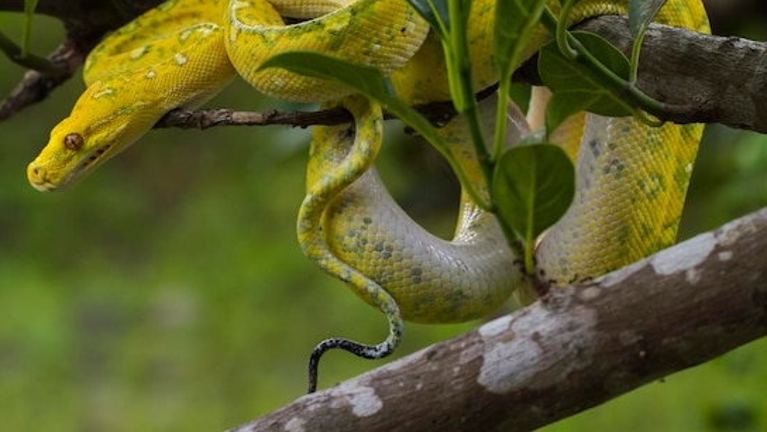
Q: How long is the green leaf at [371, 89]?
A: 8.5 centimeters
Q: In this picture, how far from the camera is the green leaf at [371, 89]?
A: 56.9 centimeters
